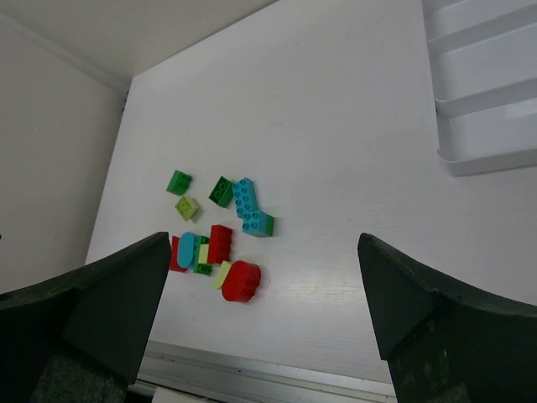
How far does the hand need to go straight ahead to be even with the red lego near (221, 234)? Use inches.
8.7 in
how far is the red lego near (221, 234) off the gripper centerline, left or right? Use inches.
3.4 in left
